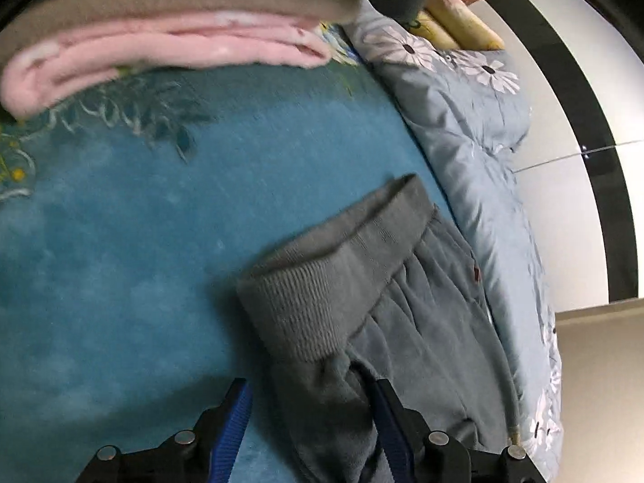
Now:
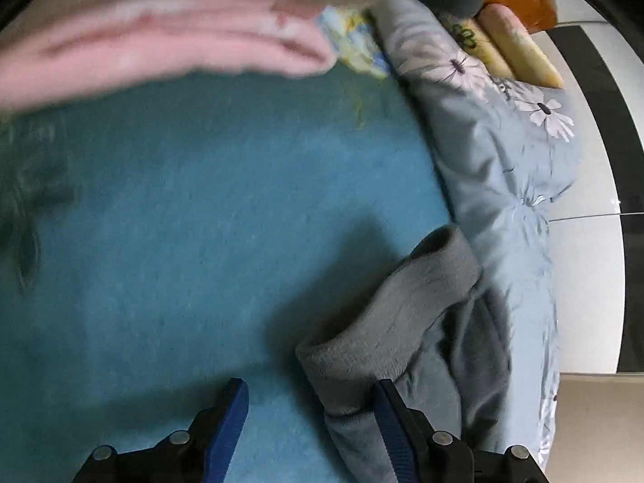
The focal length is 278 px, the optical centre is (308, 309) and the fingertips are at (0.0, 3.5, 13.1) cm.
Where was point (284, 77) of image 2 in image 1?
[303, 68]
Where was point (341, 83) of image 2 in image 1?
[333, 70]
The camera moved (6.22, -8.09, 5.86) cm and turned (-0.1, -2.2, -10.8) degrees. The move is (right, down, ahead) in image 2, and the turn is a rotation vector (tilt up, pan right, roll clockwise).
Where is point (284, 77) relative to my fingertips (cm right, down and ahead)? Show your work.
In image 1: (303, 68)
Lens distortion: too large to triangulate
Estimated depth ≈ 14.1 cm
Right of the camera ≈ -1.6 cm
Down from the camera ≈ -16.0 cm
Offset = (right, down, depth) - fingertips = (-1.6, -16.0, 14.1) - (0.0, 3.5, 13.1) = (-1.6, -19.5, 1.0) cm
Between the fingers? no
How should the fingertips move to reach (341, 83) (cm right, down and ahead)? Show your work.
In image 1: (333, 70)
Lens distortion: too large to triangulate
Estimated depth ≈ 17.7 cm
Right of the camera ≈ 2.8 cm
Down from the camera ≈ -19.2 cm
Offset = (right, down, depth) - fingertips = (2.8, -19.2, 17.7) - (0.0, 3.5, 13.1) = (2.8, -22.7, 4.6) cm
Between the fingers? no
